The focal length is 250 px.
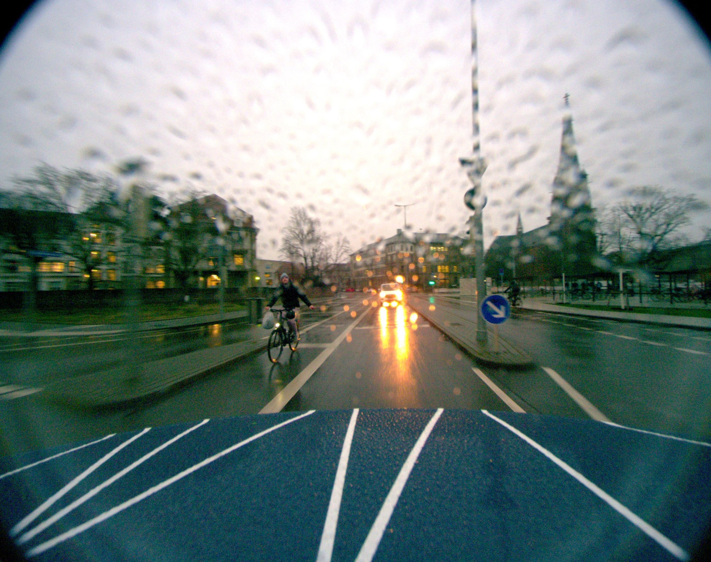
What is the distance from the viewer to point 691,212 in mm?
44880

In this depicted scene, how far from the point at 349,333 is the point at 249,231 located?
5009 centimetres

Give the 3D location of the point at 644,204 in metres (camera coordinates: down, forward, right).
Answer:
(-16.09, 50.67, 58.29)

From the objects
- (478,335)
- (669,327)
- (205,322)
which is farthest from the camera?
(205,322)

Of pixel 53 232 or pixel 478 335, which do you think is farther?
pixel 53 232

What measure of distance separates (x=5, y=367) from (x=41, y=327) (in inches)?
369

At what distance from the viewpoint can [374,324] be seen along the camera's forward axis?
11065mm

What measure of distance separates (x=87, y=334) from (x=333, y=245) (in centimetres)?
4980

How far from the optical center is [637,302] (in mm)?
20579

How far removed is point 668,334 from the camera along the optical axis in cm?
779

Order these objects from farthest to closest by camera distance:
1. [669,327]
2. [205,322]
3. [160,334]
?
1. [205,322]
2. [160,334]
3. [669,327]

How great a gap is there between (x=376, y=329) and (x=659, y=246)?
6659 cm

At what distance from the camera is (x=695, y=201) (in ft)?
143

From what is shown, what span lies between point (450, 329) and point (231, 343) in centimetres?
740

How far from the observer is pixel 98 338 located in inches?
408

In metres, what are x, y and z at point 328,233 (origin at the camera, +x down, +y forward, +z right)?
(-12.46, 61.61, -6.99)

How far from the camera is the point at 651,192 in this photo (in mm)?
47147

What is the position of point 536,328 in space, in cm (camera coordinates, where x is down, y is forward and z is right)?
(81, 448, 322)

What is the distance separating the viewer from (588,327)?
9.07 meters

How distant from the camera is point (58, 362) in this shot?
21.2 ft

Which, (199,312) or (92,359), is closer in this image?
(92,359)

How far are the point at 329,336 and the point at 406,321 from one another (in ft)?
13.6

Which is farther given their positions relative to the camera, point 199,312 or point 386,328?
point 199,312
